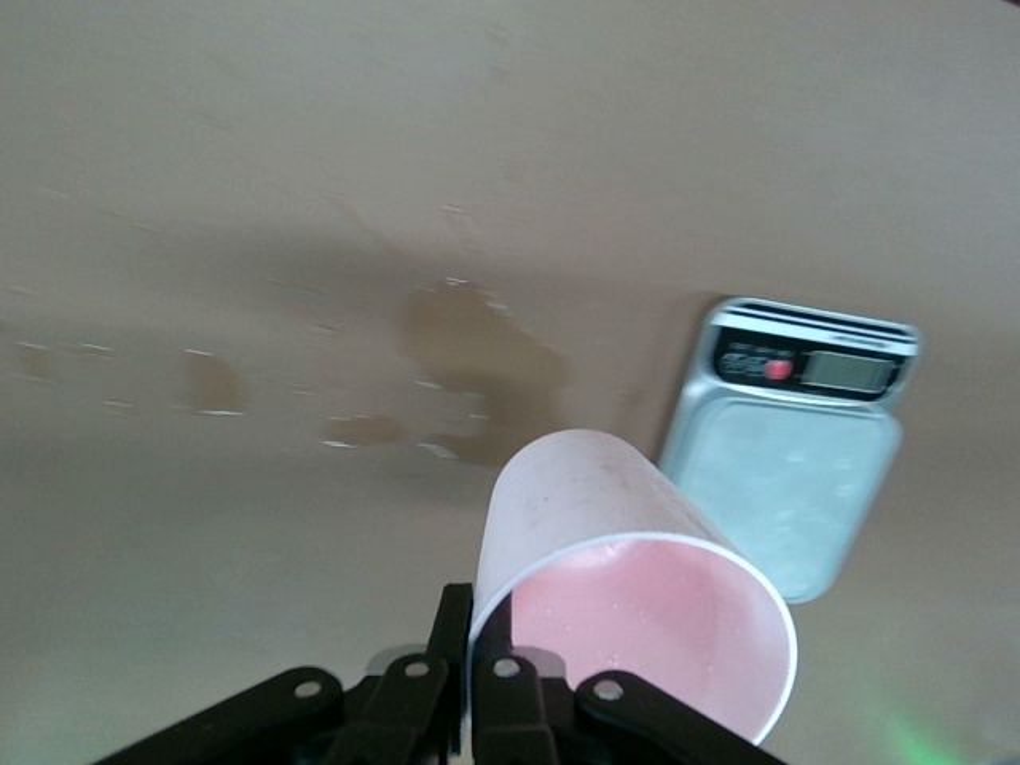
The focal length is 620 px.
Q1. In a swap of the wet stain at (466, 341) and the spill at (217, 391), is the wet stain's trip across the image toward the left or right?
A1. left

Q2. Which side of the wet stain, left or right in the camera view, faces away from the pink cup?
A2. left

Q3. From the camera's view, to catch the pink cup before it topples sideways into the spill, put the support on its left or right side?
A3. left

Q4. If the camera may only move in a straight line, which of the pink cup or the wet stain is the shorter trip to bump?
A4. the pink cup

